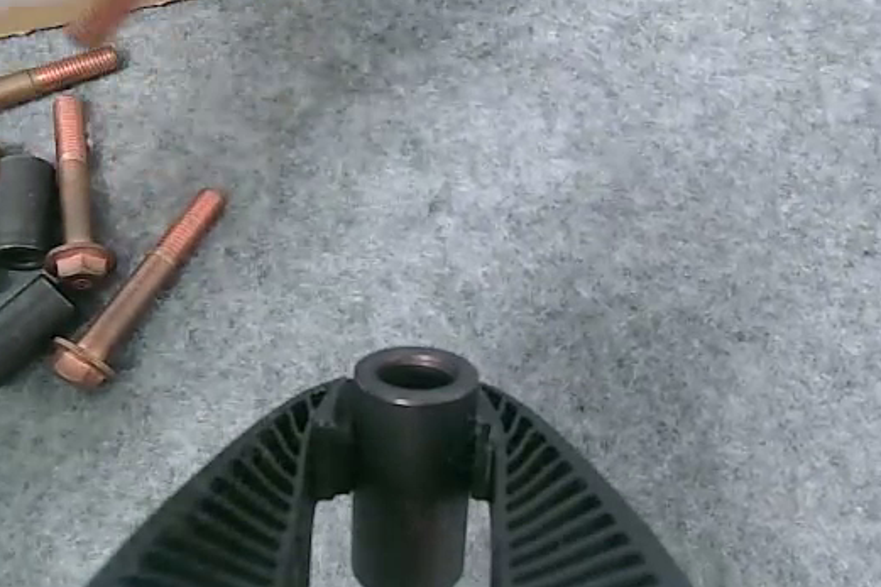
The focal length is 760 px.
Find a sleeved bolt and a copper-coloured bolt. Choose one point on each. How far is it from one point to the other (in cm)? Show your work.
Sleeved bolt: pixel (78, 261), depth ≈ 23.6 cm
Copper-coloured bolt: pixel (78, 361), depth ≈ 22.6 cm
Difference across the image ≈ 3.0 cm
Depth difference = 23.6 − 22.6 = 1.0 cm
Total distance = √(difference across the image² + depth difference²) = √(3.0² + 1.0²) = 3.2 cm
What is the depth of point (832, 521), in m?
0.225
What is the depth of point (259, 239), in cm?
25.6
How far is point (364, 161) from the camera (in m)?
0.268
